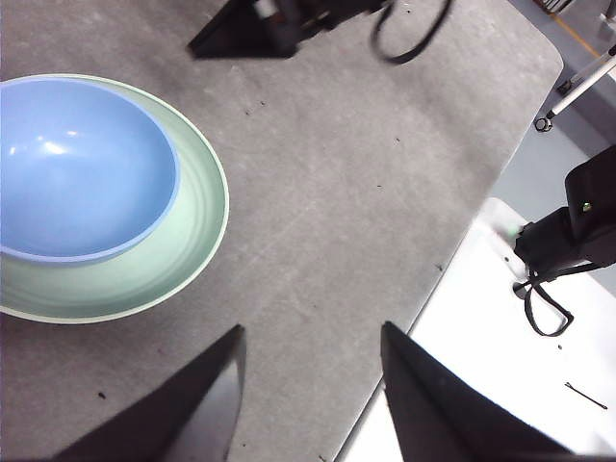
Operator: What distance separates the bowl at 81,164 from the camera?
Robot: 31.6 cm
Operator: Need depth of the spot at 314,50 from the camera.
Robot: 52.2 cm
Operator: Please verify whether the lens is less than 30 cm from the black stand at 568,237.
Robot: no
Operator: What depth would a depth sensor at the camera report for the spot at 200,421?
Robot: 8.6 cm
